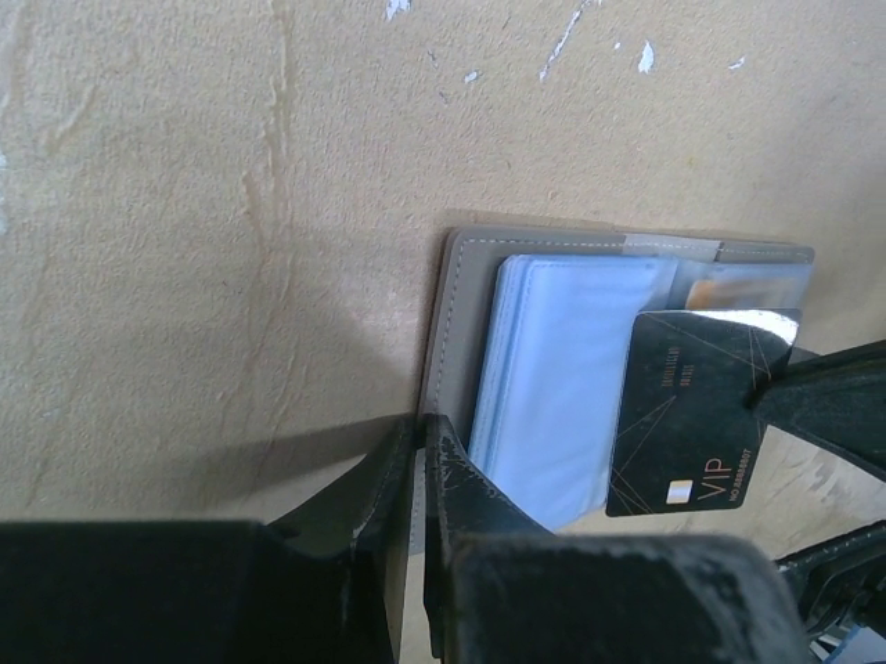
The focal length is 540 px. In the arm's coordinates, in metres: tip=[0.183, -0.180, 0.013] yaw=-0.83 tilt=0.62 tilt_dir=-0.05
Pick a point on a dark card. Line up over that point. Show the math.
Dark card: pixel (690, 436)
Spot straight below the gripper: (413, 419)
Error right in the picture ≈ 0.096 m
Error up in the picture ≈ -0.024 m
Picture right, in the arm's axes = (cos(yaw), sin(yaw)) = (cos(-0.83), sin(-0.83)) = (0.675, -0.738)
Picture up, in the arm's axes = (-sin(yaw), cos(yaw)) = (0.738, 0.675)
Move = error right · picture right + error up · picture up = 0.096 · (0.675, -0.738) + (-0.024) · (0.738, 0.675) = (0.047, -0.087) m
Goal = tip + move = (0.183, -0.180) + (0.047, -0.087) = (0.230, -0.267) m
Distance to move = √(0.047² + (-0.087)²) = 0.099 m
Lined up to begin with (within 0.02 m)? 0.099 ≥ 0.02, so no
